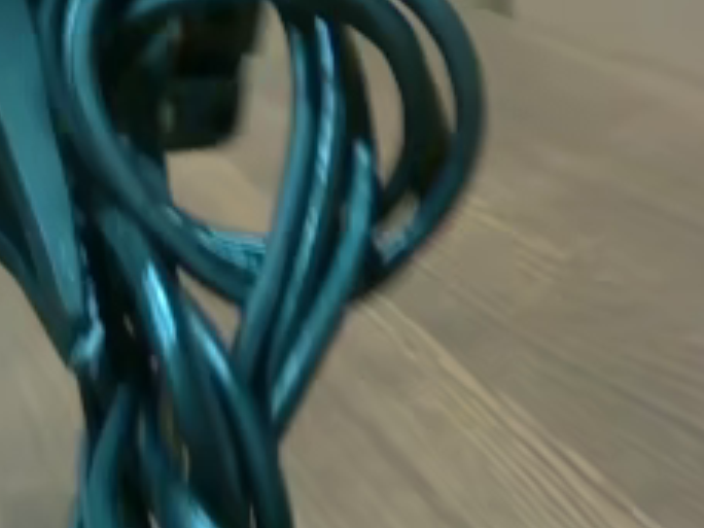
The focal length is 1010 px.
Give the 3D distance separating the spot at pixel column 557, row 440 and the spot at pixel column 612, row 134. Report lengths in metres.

Estimated: 0.368m.

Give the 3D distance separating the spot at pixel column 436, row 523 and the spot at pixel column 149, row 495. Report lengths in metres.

Estimated: 0.396m.

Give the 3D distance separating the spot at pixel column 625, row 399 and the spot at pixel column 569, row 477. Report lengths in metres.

Estimated: 0.067m.

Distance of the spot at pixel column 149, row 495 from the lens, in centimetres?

12.7cm.

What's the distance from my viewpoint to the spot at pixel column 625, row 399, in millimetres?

That's 567mm.

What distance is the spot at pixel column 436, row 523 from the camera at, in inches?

Looks like 19.8in.

